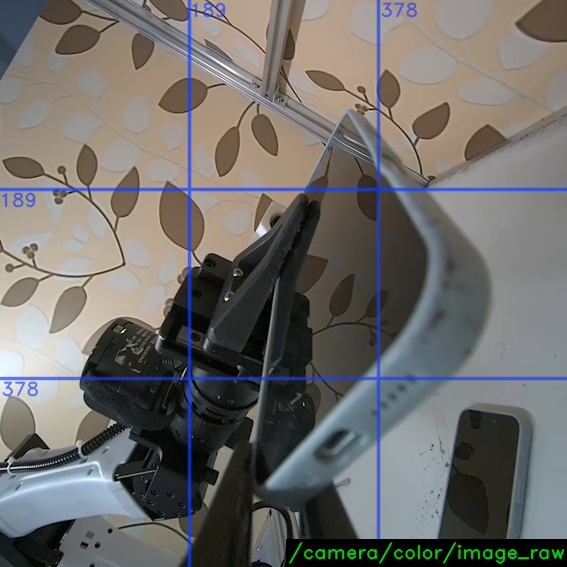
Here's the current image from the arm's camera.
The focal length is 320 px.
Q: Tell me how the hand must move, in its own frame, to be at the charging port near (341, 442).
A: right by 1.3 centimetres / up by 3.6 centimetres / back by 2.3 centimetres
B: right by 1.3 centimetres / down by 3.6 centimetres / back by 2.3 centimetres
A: A: right by 1.3 centimetres / up by 3.6 centimetres / back by 2.3 centimetres
